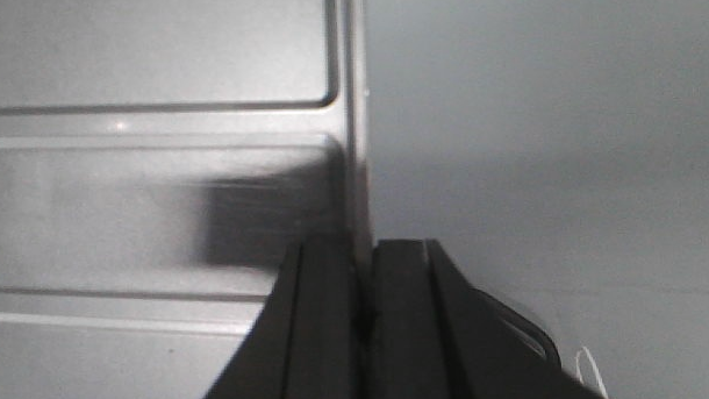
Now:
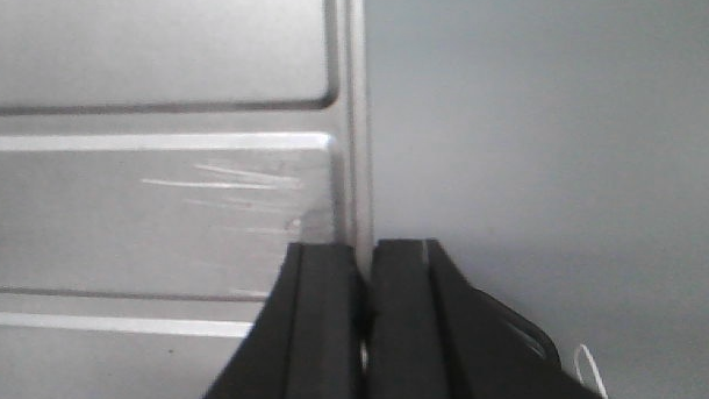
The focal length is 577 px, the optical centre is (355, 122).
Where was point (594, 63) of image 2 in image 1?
[592, 63]
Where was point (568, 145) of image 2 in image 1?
[567, 146]
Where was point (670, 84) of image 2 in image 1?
[668, 84]
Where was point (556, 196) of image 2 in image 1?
[554, 196]
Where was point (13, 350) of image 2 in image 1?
[5, 358]
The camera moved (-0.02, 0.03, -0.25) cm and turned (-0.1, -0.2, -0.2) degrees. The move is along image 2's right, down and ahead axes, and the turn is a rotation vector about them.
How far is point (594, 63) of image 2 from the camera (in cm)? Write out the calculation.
Match in image 1: (592, 63)
Lens distortion: small
With the camera's turn undone = (592, 63) rotated by (0.1, 0.2, 0.2) degrees = (595, 63)
Shift in x = 595 - 594 = 1 px, too small to triangulate
Depth ≈ 90.4 cm
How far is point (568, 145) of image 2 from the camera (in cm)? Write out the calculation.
Match in image 1: (567, 146)
Lens distortion: small
With the camera's turn undone = (567, 146) rotated by (0.1, 0.2, 0.2) degrees = (569, 146)
Shift in x = 569 - 568 = 1 px, too small to triangulate
Depth ≈ 92.9 cm
